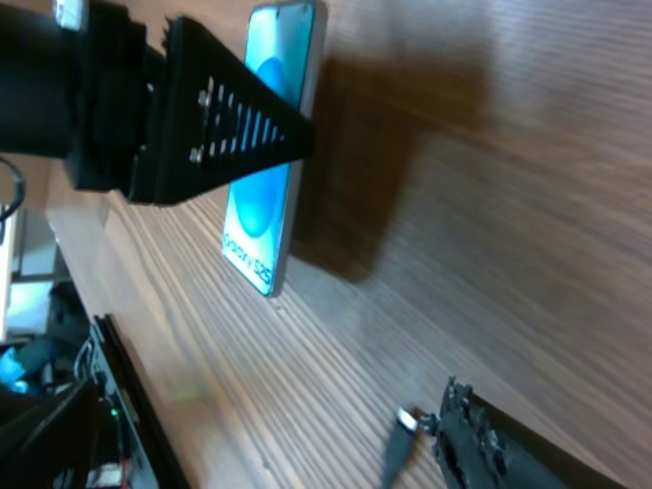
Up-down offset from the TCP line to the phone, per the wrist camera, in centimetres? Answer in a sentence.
Offset is 7.9 centimeters up.

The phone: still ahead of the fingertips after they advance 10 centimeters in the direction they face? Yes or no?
Yes.

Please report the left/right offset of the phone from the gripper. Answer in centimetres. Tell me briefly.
Something like 0.8 centimeters to the right.

